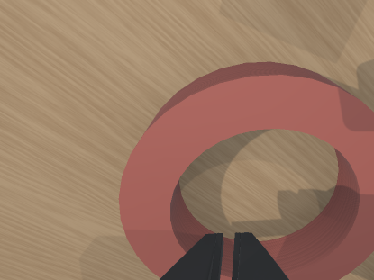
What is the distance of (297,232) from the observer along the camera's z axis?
0.134 m

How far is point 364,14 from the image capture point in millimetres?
90

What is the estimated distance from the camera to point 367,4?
0.290ft

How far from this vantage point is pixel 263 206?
0.131 m

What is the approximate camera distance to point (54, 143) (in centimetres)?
13.0

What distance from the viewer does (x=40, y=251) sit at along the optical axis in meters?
0.158

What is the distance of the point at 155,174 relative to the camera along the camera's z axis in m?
0.102

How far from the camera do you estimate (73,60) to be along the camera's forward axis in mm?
114

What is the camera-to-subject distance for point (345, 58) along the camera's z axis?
0.318ft
